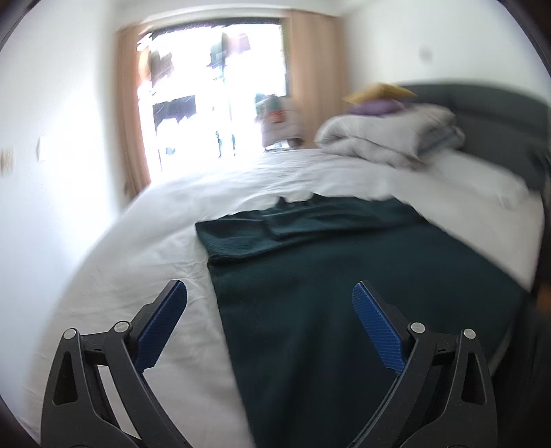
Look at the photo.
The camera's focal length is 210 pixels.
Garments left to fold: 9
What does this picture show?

A dark green piece of clothing or cloth lies spread on a white-covered bed in a bright room, with two gripper fingers in the foreground.

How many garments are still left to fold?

9 garments

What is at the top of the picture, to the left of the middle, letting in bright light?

A window

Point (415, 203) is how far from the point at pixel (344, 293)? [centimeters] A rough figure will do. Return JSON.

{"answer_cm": 52}

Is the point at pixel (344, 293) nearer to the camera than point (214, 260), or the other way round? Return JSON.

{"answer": "point at pixel (344, 293)"}

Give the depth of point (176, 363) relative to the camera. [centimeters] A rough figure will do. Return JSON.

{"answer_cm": 20}

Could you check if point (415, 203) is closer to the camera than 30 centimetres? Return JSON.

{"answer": false}

